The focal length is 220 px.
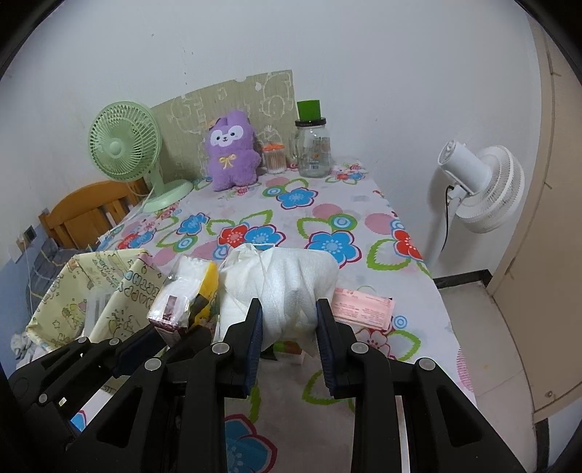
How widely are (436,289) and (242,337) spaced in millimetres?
245

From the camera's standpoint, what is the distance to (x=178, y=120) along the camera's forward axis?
540 millimetres

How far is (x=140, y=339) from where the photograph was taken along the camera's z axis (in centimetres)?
9.7

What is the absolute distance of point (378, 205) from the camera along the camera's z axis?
389mm

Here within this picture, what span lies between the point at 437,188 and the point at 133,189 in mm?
1069

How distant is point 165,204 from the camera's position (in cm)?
53.1

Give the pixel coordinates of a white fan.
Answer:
(479, 185)

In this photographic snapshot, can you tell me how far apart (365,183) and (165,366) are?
1.603 feet

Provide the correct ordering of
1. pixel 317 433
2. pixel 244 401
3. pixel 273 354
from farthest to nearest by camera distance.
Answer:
pixel 273 354 → pixel 244 401 → pixel 317 433

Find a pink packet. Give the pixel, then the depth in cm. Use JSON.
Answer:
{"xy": [363, 307], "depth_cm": 22.1}

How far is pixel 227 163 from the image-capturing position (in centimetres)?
50.3

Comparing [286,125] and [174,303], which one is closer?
[174,303]

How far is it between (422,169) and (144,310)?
31.42 inches

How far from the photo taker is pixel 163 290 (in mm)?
109

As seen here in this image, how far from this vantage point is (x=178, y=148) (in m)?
0.60

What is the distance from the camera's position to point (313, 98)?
1.671ft

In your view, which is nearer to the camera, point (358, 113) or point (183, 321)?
point (183, 321)

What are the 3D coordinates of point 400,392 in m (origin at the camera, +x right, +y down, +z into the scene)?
(0.042, 0.054, 0.064)

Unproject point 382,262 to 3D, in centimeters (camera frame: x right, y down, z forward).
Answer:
(12.3, 1.7, 27.8)
